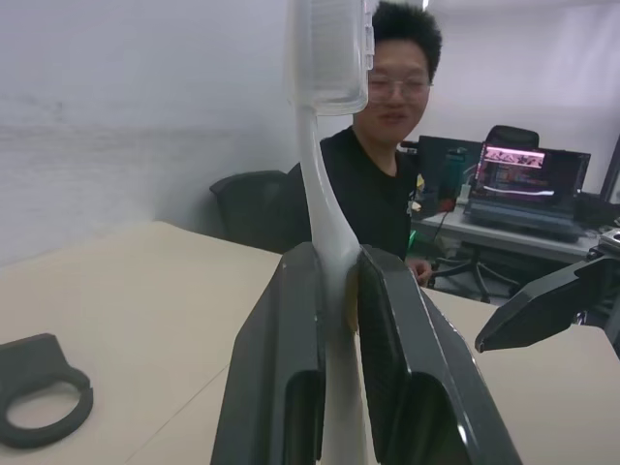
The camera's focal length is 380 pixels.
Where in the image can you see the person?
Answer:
x=382, y=184
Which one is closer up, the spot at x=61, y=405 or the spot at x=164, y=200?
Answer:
the spot at x=61, y=405
